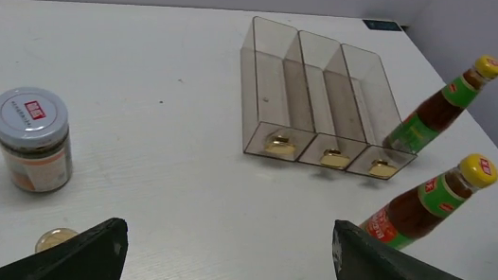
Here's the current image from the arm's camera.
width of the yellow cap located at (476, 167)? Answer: approximately 0.032m
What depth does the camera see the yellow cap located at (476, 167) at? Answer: approximately 0.336m
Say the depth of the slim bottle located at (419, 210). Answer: approximately 0.385m
